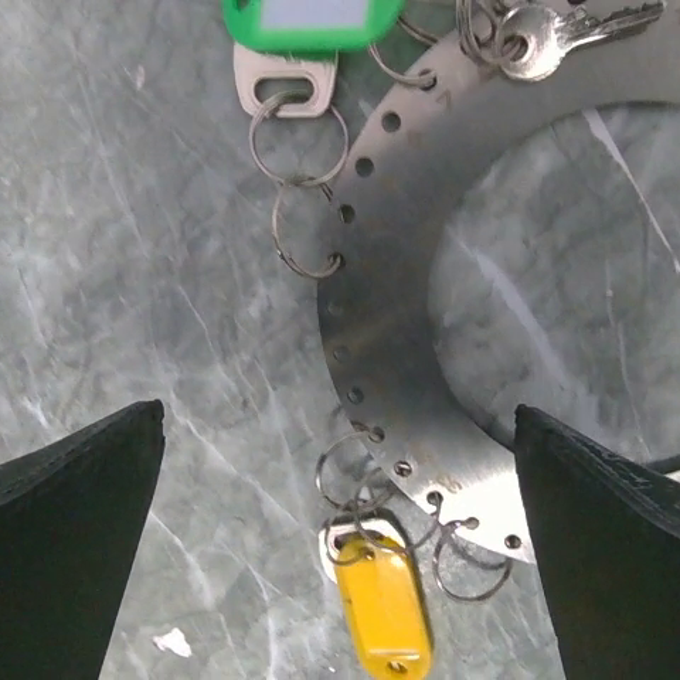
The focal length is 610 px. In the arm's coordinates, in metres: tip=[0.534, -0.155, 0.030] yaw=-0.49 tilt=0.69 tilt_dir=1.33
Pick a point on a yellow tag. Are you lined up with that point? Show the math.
Yellow tag: at (377, 581)
Going straight down, the gripper lands at: (346, 401)
Offset right in the image ~ 0.009 m
Offset up in the image ~ -0.051 m
Image right, in the arm's axes = (cos(yaw), sin(yaw)) = (cos(-0.49), sin(-0.49)) = (0.882, -0.471)
Image up, in the arm's axes = (-sin(yaw), cos(yaw)) = (0.471, 0.882)
Move = offset right * image right + offset up * image up = 0.009 * (0.882, -0.471) + (-0.051) * (0.471, 0.882) = (-0.016, -0.049) m
Target = tip + move = (0.534, -0.155) + (-0.016, -0.049) = (0.518, -0.204) m
Distance to move = sqrt((-0.016)**2 + (-0.049)**2) = 0.052 m
Lined up (within 0.02 m)? 0.052 >= 0.02, so no
